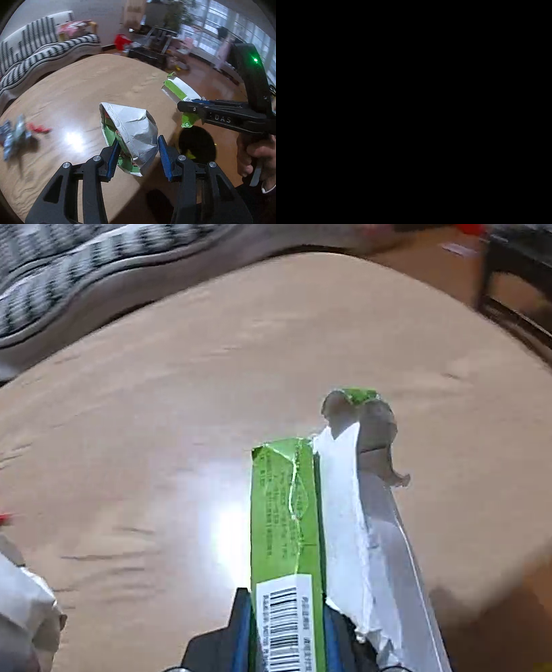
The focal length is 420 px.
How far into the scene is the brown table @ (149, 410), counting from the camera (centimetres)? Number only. 34.8
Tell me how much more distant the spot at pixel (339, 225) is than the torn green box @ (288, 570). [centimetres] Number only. 85.5
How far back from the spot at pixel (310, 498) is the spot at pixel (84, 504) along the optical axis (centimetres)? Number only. 15.7
